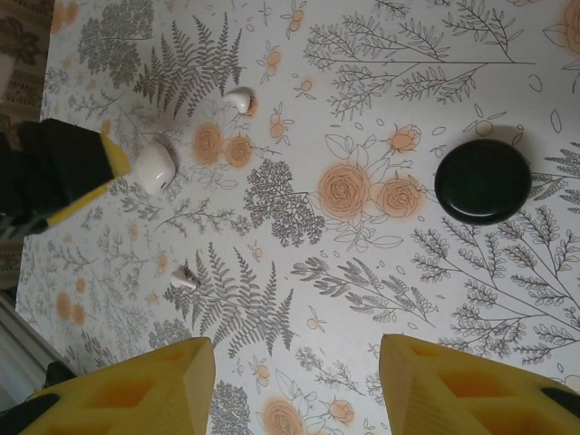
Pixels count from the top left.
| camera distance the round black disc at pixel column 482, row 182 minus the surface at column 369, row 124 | -55mm |
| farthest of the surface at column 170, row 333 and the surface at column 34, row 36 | the surface at column 34, row 36 |
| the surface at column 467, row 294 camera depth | 215mm |
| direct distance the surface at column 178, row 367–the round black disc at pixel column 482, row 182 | 184mm |
